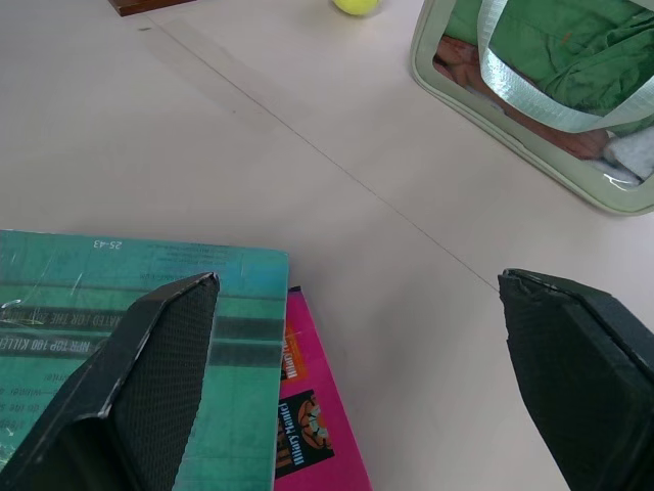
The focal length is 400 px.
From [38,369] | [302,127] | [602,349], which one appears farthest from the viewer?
[302,127]

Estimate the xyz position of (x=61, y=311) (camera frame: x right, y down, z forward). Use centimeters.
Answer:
(-11.3, 2.9, 17.4)

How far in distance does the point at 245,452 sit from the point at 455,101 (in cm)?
34.8

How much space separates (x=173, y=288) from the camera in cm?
8.3

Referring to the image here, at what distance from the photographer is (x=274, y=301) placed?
19.2 centimetres

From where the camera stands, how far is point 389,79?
1.299ft

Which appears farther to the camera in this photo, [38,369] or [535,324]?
[38,369]

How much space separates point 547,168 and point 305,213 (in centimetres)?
22.8

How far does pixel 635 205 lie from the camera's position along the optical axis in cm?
32.3

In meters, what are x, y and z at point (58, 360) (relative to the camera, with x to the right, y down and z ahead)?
(-0.106, 0.047, 0.161)

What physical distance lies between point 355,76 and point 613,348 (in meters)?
0.37

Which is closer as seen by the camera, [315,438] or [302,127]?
[315,438]

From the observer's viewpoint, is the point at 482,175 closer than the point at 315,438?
No

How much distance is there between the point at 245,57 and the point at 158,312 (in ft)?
1.17

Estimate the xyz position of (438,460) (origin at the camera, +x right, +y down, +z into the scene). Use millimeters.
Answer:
(55, 100, 185)

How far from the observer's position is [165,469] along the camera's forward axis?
0.07m

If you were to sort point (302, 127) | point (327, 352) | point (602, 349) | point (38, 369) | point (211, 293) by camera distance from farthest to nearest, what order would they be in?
point (302, 127)
point (327, 352)
point (38, 369)
point (211, 293)
point (602, 349)

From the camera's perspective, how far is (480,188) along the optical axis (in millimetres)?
336

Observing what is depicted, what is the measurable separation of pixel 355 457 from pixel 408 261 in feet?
0.46

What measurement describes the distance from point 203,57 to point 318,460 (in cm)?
34.3

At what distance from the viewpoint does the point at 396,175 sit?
32.5 cm

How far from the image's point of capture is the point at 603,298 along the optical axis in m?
0.07

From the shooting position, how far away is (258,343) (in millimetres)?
178
